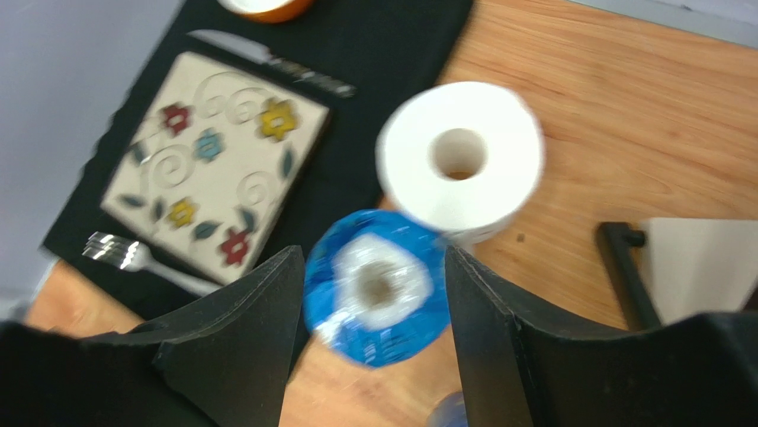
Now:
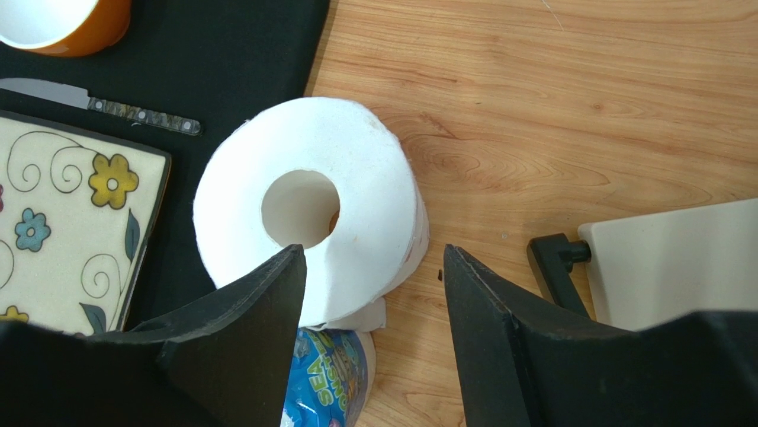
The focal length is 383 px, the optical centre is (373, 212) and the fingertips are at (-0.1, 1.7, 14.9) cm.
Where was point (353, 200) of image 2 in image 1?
[497, 157]
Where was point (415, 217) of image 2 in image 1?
[535, 181]
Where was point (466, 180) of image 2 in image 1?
[555, 171]
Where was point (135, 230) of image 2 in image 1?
[290, 158]
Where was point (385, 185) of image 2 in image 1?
[520, 151]
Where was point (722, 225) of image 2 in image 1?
[755, 240]
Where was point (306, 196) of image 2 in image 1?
[453, 152]
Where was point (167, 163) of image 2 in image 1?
[326, 113]
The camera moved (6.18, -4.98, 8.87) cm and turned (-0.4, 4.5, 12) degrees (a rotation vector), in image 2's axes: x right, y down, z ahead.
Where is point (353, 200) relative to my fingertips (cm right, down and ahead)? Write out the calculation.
Match in image 1: (497, 157)
Lens distortion: small
With the camera's turn undone = (497, 157) rotated by (0.4, -4.5, -12) degrees = (451, 134)
Disparity in x = 451 − 353 = 98 px
Pixels from centre = 451 − 373 = 78 px
Depth = (focal length × move right − pixels from centre × move ahead) / disparity = (383 × 6.18 − 78 × 8.87) / 98 = (2366.94 − 691.86) / 98 = 1675.08 / 98 = 17.1 cm
Right of the camera = (x − centre x) × depth / focal length = (353 − 373) × 17.1 / 383 = -0.9 cm
Down from the camera = (y − centre y) × depth / focal length = (200 − 212) × 17.1 / 383 = -0.5 cm
From the fingertips = (right, down, depth) − fingertips = (-0.9, -0.5, 17.1) − (-0.1, 1.7, 14.9) = (-0.8, -2.2, 2.2) cm
Between the fingers? no
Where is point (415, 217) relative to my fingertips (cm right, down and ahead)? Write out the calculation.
Match in image 1: (535, 181)
Lens distortion: small
With the camera's turn undone = (535, 181) rotated by (0.4, -4.5, -12) degrees = (491, 150)
Disparity in x = 491 − 415 = 76 px
Pixels from centre = 491 − 373 = 118 px
Depth = (focal length × move right − pixels from centre × move ahead) / disparity = (383 × 6.18 − 118 × 8.87) / 76 = (2366.94 − 1046.66) / 76 = 1320.28 / 76 = 17.4 cm
Right of the camera = (x − centre x) × depth / focal length = (415 − 373) × 17.4 / 383 = 1.9 cm
Down from the camera = (y − centre y) × depth / focal length = (217 − 212) × 17.4 / 383 = 0.2 cm
From the fingertips = (right, down, depth) − fingertips = (1.9, 0.2, 17.4) − (-0.1, 1.7, 14.9) = (2.0, -1.5, 2.5) cm
Between the fingers? no
